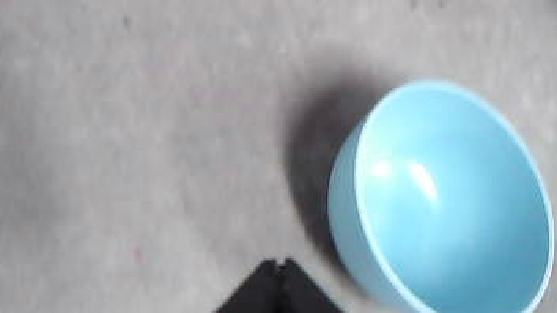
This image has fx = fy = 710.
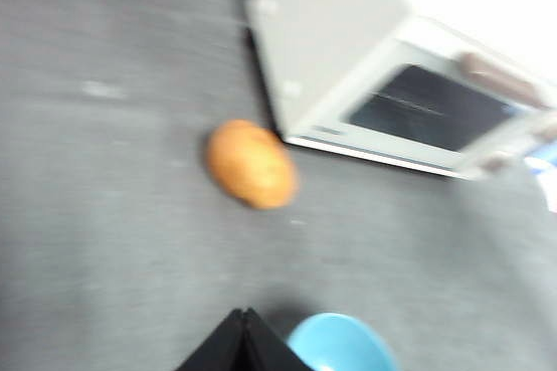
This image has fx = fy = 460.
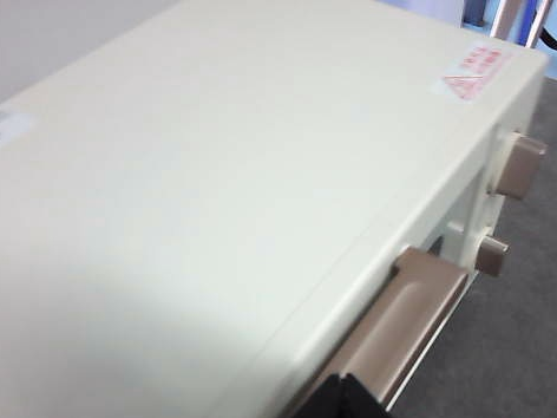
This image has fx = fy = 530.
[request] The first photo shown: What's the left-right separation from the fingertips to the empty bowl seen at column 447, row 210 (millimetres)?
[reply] It comes to 90 millimetres right.
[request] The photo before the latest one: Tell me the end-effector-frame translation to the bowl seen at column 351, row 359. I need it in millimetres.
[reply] Travel 92 millimetres right, 171 millimetres down and 226 millimetres forward.
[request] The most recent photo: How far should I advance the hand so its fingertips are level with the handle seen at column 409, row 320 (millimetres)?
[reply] 61 millimetres forward.
